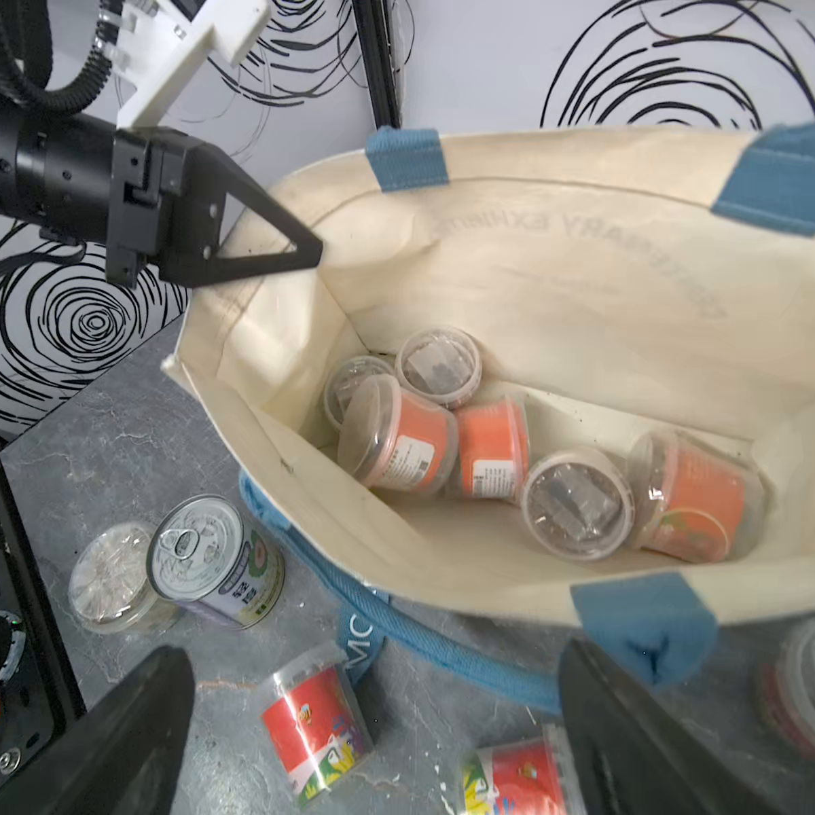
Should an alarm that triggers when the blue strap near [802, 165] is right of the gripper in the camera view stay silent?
No
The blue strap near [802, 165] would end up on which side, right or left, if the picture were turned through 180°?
Left
